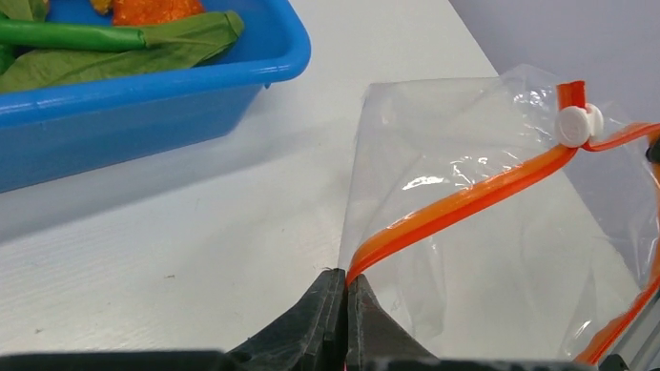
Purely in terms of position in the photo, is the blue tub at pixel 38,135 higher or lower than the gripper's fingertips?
higher
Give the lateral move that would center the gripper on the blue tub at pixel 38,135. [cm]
19.2 cm to the left
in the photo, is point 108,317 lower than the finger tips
yes
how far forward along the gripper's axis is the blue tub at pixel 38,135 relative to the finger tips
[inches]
4.7 in
